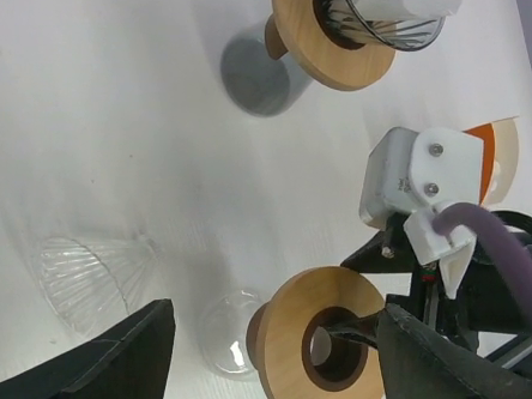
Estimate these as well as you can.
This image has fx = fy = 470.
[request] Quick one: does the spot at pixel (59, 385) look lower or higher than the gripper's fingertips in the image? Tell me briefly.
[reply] The spot at pixel (59, 385) is lower in the image.
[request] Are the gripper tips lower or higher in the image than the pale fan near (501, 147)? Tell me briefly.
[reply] The gripper tips are lower in the image.
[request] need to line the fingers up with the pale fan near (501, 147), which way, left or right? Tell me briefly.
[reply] For alignment with the pale fan near (501, 147), the direction of travel is right.
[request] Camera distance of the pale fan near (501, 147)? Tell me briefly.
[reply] The pale fan near (501, 147) sits 0.488 m from the camera.
